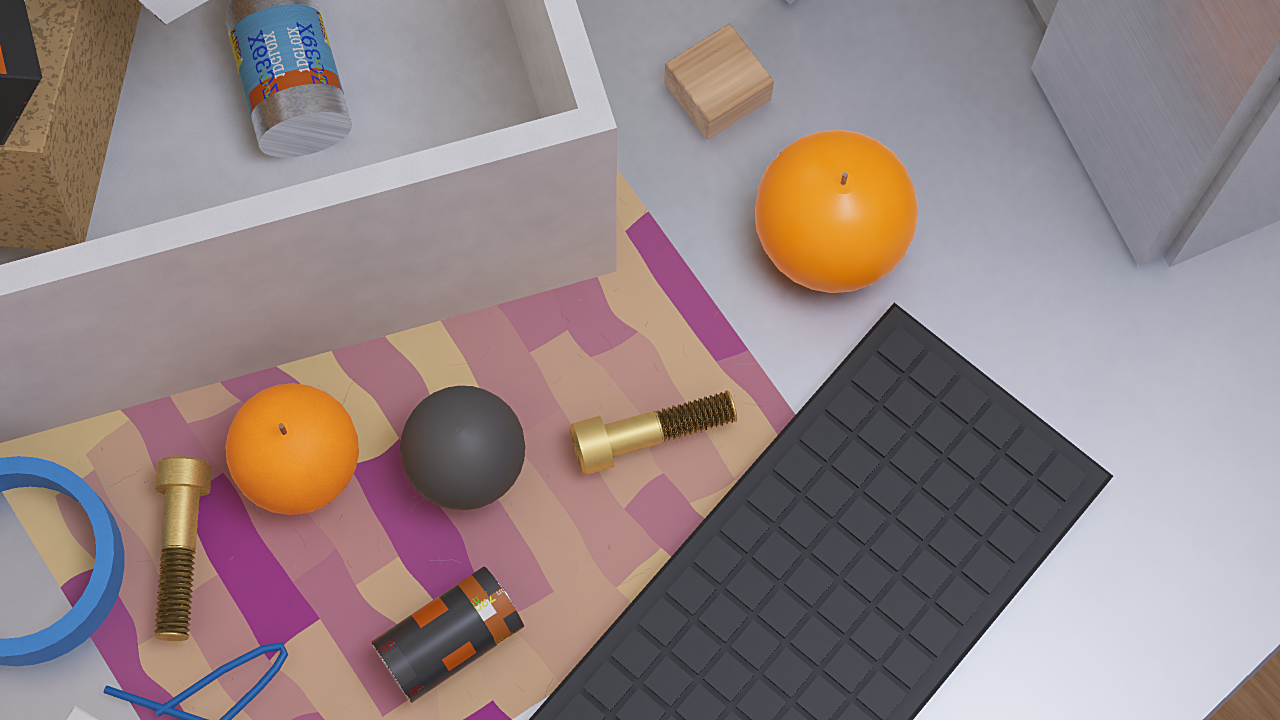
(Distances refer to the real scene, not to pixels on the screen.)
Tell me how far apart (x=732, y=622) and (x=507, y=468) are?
123 millimetres

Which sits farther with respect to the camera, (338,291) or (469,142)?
(338,291)

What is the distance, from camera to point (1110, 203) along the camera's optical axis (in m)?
1.10

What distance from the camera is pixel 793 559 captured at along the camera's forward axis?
1.04m

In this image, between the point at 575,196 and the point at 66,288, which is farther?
the point at 575,196

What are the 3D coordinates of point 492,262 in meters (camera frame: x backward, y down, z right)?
(-1.039, -0.044, -0.067)

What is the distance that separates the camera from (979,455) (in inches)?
41.54

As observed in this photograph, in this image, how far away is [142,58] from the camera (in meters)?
1.13

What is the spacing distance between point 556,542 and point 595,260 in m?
0.13

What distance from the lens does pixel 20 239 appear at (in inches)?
40.91

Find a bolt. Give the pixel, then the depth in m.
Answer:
(178,540), 1.035 m

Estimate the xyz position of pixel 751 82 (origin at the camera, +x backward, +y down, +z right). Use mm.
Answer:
(-1105, -134, 54)

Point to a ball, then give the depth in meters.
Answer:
(462, 447), 1.013 meters

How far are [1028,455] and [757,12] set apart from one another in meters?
0.26

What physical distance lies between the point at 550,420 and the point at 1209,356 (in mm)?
314

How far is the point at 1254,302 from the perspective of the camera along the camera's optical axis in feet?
3.60

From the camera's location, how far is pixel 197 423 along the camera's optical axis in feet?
3.52

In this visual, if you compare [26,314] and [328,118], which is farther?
[328,118]

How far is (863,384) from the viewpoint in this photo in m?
1.06
